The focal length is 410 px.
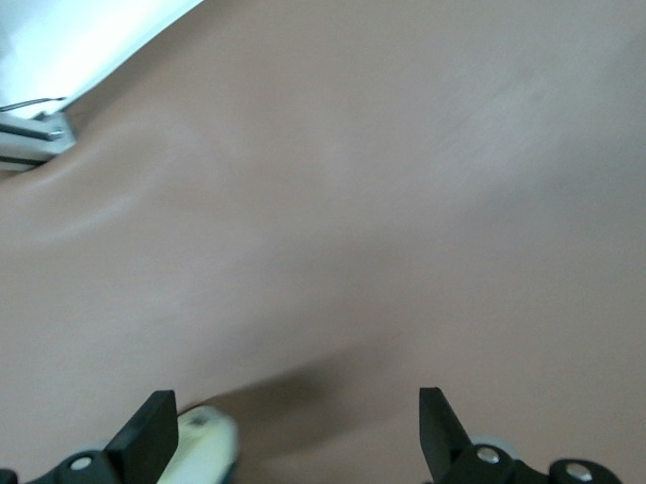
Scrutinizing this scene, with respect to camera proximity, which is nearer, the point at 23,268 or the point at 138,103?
the point at 138,103

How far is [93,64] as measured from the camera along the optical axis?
1.289 ft

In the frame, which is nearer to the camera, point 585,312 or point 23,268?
point 585,312

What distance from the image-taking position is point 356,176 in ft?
1.254

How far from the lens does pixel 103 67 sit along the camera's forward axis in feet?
1.305

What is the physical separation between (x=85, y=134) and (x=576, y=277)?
487mm

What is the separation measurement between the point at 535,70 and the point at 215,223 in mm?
320

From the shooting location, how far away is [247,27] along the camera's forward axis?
38.5cm

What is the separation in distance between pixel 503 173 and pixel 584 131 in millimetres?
74

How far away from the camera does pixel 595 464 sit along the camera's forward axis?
0.096m

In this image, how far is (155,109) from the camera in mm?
406

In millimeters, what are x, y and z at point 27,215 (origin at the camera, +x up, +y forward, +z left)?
(27, 432, 311)

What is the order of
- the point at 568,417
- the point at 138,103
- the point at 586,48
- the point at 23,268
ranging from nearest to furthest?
the point at 586,48
the point at 568,417
the point at 138,103
the point at 23,268

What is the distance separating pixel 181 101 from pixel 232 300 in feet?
0.657

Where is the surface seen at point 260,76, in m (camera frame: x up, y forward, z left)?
(0.156, 0.388, 0.058)

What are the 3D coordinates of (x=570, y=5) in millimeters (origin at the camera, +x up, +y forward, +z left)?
(197, 342, -207)

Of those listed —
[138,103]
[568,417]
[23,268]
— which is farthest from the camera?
[23,268]

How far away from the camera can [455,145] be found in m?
0.366

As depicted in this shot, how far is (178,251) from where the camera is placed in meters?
0.414

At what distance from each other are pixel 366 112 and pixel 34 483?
345mm

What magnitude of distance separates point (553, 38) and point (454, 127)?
10.7 centimetres

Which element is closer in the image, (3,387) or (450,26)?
(450,26)

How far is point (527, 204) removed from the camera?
36.1 cm
